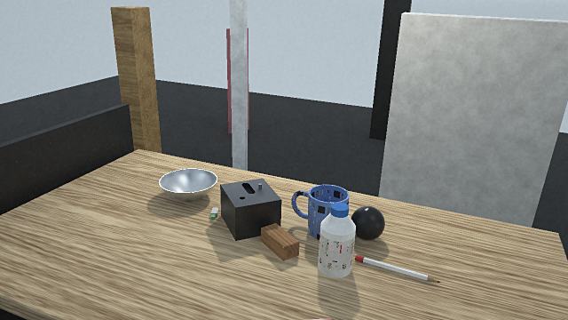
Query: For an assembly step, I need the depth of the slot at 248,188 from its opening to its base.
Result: about 1 cm
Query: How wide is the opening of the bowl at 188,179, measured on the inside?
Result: about 13 cm
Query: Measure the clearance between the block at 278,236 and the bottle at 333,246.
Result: about 4 cm
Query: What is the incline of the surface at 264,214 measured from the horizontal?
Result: about 90°
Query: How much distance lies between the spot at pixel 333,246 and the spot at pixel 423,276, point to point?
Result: about 17 cm
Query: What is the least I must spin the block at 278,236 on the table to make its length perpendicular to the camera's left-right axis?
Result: about 35°
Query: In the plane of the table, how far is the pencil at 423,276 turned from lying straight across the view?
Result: about 26°
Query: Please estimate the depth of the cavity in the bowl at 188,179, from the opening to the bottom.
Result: about 4 cm
